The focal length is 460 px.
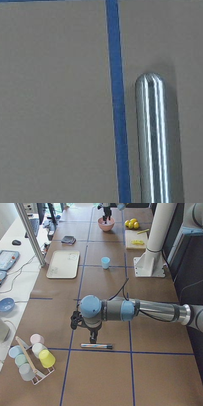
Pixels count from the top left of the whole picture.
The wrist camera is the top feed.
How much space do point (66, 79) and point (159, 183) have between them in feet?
0.370

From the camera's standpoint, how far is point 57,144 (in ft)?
1.248

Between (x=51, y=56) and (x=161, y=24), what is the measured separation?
93mm

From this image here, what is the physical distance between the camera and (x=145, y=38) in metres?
0.380

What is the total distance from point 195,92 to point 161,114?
3.9 cm

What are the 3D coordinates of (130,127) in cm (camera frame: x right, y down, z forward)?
(2.4, 2.2, 37.8)

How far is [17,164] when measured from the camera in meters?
0.381

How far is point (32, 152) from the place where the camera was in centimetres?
38.1

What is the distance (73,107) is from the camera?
1.249ft

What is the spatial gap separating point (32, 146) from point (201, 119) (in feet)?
0.459

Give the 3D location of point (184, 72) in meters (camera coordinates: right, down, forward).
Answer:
(0.069, -0.024, 0.378)

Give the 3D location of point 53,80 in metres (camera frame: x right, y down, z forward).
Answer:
(-0.038, -0.017, 0.382)

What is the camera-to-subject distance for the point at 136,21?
380 mm

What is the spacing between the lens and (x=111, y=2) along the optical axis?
0.381 meters

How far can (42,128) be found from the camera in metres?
0.381

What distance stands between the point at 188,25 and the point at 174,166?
11.9 centimetres

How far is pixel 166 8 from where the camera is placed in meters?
0.380

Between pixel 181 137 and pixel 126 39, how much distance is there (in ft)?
0.305
